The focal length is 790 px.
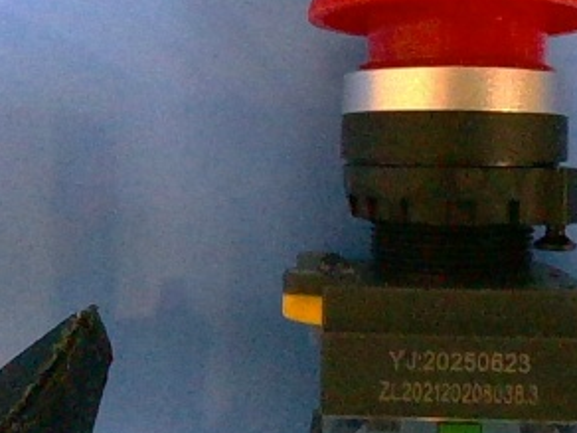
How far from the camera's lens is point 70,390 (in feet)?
0.310

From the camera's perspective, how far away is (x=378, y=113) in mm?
91

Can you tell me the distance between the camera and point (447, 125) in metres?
0.087

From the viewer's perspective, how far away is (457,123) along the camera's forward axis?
0.087m

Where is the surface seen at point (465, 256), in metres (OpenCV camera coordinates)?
(0.020, 0.004, 0.089)

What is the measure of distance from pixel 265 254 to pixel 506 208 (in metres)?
0.044

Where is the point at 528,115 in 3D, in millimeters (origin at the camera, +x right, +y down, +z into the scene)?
(27, -12, 88)

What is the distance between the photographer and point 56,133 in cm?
12.4

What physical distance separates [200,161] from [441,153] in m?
0.046

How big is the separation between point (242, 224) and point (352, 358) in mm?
42

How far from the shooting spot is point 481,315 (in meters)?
0.083

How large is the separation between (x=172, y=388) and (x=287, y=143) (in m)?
0.040

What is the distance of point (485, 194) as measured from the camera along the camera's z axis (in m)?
0.086

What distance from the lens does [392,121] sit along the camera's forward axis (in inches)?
3.53

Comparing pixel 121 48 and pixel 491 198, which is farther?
pixel 121 48

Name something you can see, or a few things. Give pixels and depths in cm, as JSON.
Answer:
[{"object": "button", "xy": [463, 14], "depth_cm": 8.8}]

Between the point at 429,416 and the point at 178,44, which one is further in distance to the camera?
the point at 178,44
